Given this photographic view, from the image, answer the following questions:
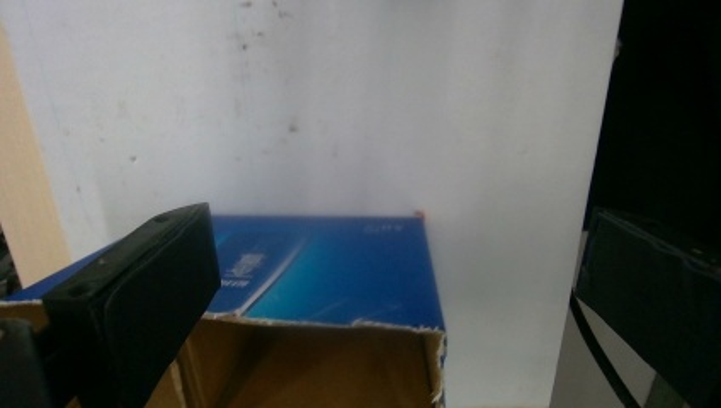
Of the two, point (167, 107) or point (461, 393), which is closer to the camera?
point (167, 107)

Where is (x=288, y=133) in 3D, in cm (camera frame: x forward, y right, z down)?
(32.2, -6.3, -6.2)

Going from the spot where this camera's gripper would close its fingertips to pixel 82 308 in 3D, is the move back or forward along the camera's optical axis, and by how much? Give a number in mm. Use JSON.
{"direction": "back", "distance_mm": 57}

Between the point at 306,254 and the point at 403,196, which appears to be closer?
the point at 306,254

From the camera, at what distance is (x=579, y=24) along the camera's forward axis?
28.0cm

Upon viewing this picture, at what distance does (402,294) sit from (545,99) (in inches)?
8.07

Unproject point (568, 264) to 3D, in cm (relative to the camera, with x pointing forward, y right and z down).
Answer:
(34.1, 19.3, 5.6)

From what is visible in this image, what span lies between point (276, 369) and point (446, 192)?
0.664 ft

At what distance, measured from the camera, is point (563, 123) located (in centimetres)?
30.3

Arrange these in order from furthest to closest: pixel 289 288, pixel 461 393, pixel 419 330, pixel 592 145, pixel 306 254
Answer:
pixel 461 393
pixel 592 145
pixel 306 254
pixel 289 288
pixel 419 330

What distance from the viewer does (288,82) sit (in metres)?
0.308

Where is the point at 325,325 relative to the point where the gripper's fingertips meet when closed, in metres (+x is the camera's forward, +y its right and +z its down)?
(0.075, -0.028, 0.059)

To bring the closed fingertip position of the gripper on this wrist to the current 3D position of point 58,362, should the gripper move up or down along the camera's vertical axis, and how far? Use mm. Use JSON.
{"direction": "down", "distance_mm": 22}

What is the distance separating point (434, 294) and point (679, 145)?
0.386 meters

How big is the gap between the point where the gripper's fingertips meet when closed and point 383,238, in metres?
0.182

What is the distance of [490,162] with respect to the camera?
31.7 centimetres

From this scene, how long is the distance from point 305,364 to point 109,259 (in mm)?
251

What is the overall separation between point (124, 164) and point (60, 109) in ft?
0.233

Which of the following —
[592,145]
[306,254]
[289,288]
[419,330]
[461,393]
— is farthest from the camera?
[461,393]

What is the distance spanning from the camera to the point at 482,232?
0.337 meters

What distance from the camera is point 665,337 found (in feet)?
0.229

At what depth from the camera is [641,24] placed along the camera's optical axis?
417 millimetres

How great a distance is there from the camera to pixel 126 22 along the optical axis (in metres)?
0.303

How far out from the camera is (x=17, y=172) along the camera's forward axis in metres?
0.352

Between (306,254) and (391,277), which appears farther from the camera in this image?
(306,254)

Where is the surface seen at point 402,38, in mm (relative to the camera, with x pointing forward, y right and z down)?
(292, 33, -132)

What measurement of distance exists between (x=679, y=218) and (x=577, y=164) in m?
0.229
